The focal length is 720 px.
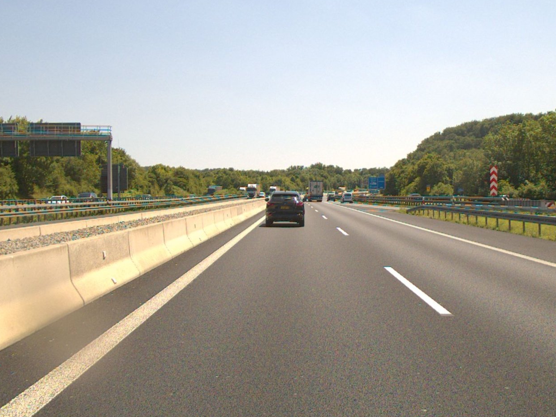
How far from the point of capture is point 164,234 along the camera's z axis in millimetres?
16781

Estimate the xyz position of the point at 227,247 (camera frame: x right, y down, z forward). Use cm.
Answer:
(-139, 102, 2019)

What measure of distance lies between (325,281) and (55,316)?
5.22 meters

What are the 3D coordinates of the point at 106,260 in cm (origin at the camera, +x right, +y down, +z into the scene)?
(-269, 78, 1155)

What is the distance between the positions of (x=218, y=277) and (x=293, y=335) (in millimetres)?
5449

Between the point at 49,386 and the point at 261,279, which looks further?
the point at 261,279

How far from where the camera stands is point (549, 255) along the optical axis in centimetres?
1829

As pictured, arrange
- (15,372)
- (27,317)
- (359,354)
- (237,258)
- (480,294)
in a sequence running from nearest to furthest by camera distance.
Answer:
(15,372) < (359,354) < (27,317) < (480,294) < (237,258)

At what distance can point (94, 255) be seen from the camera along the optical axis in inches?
432

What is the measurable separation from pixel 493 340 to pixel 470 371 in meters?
1.56

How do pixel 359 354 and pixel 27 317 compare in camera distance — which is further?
pixel 27 317

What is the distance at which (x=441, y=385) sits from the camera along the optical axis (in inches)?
228

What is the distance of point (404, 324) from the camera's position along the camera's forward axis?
848cm

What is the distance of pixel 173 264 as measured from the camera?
15.5 m

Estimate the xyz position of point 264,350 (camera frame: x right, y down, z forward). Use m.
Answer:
(-0.13, 1.32, 7.16)

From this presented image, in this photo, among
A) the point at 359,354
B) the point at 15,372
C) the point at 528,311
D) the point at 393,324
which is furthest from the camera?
the point at 528,311

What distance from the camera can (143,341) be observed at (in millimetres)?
7493

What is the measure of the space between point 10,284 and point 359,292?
5382mm

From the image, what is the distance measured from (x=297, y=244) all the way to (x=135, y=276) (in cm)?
907

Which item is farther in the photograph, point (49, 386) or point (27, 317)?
point (27, 317)

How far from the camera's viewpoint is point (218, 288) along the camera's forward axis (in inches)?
451

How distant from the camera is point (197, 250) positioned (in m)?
19.2

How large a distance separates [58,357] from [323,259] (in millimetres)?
10491
